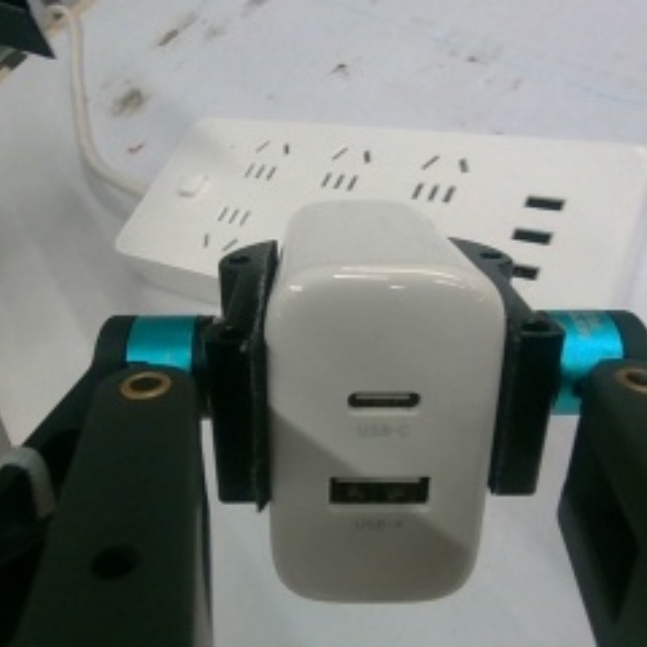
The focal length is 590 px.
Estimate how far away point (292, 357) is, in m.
0.08
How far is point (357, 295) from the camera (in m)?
0.08
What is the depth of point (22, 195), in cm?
39.2
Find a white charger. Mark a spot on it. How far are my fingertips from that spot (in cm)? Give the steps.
Where the fingertips would meet: at (358, 357), depth ≈ 11.2 cm
White charger: at (386, 324), depth ≈ 8.1 cm
Ahead = object depth - fingertip depth = 8.1 - 11.2 = -3.1 cm
Right of the fingertips ≈ 0.1 cm
Down from the fingertips ≈ -0.6 cm
Distance = sqrt(ahead^2 + right^2 + down^2) = sqrt((-3.1)^2 + 0.1^2 + (-0.6)^2) = 3.2 cm
